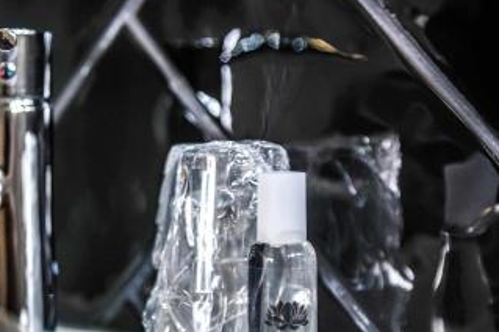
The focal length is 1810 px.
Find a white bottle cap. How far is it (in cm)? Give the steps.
Pixel: (282, 207)
Endpoints: (279, 245), (283, 171)
Size in pixels = √((283 - 279)² + (245 - 171)²) = 74 px
Physical size ≈ 2.9 cm
Depth = focal length · physical size / size in pixels = 1810 · 2.9 / 74 = 70.9 cm
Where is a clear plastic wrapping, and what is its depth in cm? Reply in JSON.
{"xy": [207, 257], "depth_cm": 74.4}
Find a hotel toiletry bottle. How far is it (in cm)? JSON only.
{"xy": [283, 285], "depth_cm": 70.6}
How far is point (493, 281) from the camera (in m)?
0.74
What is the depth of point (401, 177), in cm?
75.8
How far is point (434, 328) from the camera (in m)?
0.75
